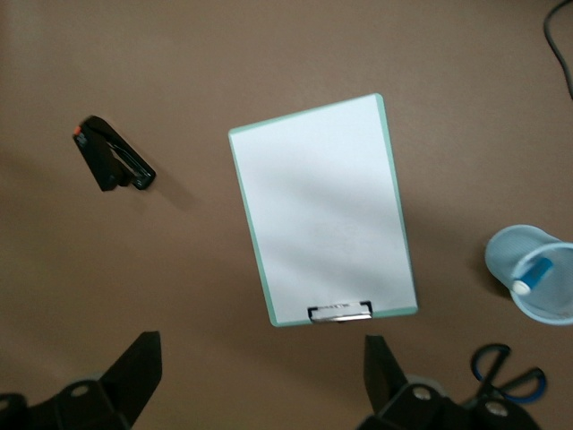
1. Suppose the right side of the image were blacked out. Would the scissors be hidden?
Yes
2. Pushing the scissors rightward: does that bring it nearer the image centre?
No
